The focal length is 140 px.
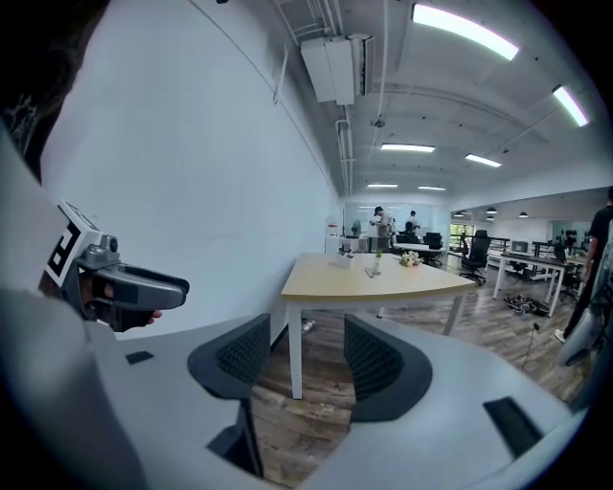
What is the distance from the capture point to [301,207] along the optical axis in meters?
1.657

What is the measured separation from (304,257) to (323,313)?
0.906 m

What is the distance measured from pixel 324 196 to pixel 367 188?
3.401 meters

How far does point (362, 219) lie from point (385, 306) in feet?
17.544

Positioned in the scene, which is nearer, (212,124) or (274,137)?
(212,124)

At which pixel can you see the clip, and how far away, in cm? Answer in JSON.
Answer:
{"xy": [371, 272], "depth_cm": 77.8}

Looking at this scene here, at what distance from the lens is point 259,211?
889 millimetres

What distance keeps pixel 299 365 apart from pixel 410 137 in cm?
511.7

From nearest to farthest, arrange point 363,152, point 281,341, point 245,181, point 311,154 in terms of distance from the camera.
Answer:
point 245,181 → point 281,341 → point 311,154 → point 363,152

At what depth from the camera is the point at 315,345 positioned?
1160 mm

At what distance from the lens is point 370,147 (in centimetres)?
379.1

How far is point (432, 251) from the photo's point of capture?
2.006 metres

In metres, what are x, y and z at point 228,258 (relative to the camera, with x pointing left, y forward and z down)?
(0.376, 0.659, 0.071)

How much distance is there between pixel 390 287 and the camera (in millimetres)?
575

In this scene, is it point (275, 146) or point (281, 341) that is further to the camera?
point (281, 341)

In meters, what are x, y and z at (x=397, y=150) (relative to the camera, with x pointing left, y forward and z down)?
(-2.954, 3.665, -2.988)

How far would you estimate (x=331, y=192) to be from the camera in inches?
161.71

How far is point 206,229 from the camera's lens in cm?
53.1
